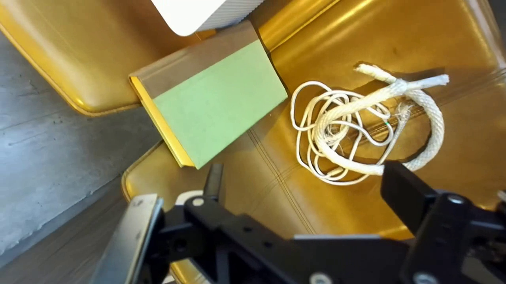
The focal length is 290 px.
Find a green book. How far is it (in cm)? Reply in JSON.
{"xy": [210, 89], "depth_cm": 41.7}
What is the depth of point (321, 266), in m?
0.074
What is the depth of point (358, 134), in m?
0.517
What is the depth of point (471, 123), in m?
0.451
